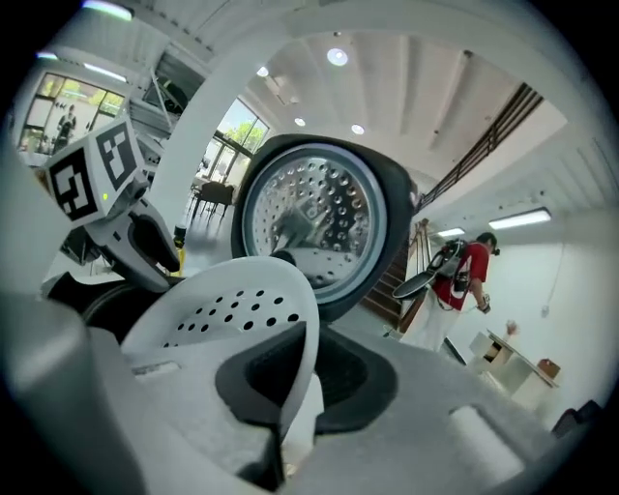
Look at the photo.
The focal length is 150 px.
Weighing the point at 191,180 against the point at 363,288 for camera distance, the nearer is the point at 363,288.
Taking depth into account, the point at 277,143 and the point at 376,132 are 727.1 cm apart.
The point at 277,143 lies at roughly 19.6 cm from the camera.
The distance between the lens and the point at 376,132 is 491.1 cm.
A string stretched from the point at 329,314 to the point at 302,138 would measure 24.9 cm.
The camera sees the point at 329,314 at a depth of 18.0 cm.
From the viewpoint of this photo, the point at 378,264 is 15.4 cm away.
